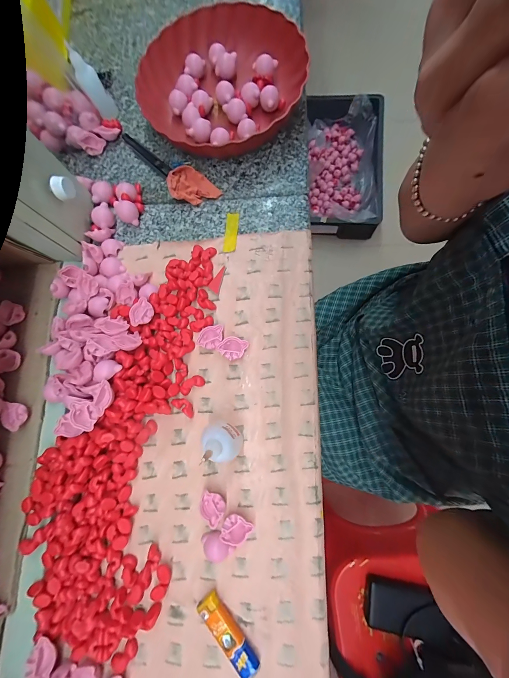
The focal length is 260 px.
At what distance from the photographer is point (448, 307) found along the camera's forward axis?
23.7cm

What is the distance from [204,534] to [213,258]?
1.101 feet

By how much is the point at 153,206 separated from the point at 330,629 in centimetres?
81.1

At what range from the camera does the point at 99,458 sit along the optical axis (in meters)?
0.303

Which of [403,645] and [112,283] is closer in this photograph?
[112,283]

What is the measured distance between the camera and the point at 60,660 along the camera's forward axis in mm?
285

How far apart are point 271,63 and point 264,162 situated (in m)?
0.159

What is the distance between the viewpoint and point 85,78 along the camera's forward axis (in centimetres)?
40.2

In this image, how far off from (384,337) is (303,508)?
217 mm

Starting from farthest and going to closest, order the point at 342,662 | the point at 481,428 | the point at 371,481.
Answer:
the point at 342,662 > the point at 371,481 > the point at 481,428

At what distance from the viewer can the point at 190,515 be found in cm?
30.4

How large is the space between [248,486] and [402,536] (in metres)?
0.475

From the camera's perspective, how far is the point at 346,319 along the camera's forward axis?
44.1 centimetres

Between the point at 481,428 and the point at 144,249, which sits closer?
the point at 481,428

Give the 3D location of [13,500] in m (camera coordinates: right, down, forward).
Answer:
(-0.291, 0.196, 0.320)

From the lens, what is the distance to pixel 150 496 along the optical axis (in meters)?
0.315

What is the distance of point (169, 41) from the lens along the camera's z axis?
41.5 centimetres

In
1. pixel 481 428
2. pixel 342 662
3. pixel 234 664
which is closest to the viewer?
pixel 481 428

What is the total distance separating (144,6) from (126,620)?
0.957 meters

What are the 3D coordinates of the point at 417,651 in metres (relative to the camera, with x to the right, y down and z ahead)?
(0.278, 0.532, 0.451)

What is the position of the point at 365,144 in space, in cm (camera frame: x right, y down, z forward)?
(49.0, -85.5, 116.5)

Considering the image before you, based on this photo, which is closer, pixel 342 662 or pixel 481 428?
pixel 481 428

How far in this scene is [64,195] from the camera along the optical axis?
32.2 centimetres
